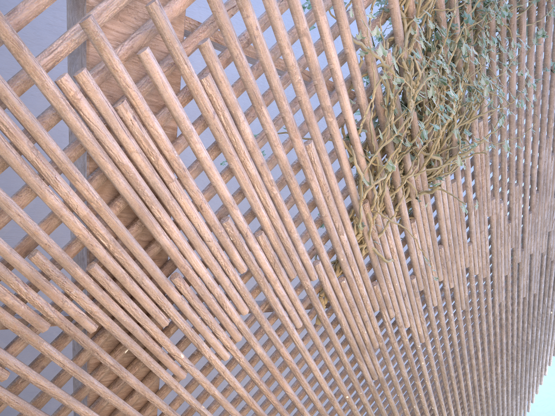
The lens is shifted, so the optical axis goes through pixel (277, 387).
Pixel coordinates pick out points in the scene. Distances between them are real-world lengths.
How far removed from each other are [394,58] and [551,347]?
3837 millimetres

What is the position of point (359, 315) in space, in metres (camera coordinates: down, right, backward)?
(-0.33, 0.37, -2.04)

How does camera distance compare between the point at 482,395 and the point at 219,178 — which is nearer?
the point at 219,178

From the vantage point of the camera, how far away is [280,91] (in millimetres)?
1299

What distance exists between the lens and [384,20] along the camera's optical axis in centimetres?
151

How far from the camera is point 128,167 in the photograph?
1.11m

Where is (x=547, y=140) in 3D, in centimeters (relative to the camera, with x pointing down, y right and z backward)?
(-141, 153, -254)

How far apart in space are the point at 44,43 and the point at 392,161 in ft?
5.66

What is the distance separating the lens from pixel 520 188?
2570 millimetres

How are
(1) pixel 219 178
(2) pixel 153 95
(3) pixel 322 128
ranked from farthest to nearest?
(3) pixel 322 128 → (1) pixel 219 178 → (2) pixel 153 95

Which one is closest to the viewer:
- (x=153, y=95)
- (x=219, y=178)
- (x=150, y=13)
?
(x=150, y=13)

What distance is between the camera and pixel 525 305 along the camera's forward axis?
3.46 meters

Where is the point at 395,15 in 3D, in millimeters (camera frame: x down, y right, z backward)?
(-1222, 388, -1467)

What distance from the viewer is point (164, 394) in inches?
61.2

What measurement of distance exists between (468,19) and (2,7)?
195 centimetres

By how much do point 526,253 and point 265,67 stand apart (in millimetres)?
2464

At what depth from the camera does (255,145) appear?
132 centimetres

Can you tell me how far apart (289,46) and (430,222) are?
1109 mm

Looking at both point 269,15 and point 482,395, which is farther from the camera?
point 482,395

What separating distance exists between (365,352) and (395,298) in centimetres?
30

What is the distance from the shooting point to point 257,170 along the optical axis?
1.38 meters

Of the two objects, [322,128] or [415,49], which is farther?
[322,128]

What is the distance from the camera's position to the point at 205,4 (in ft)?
7.81
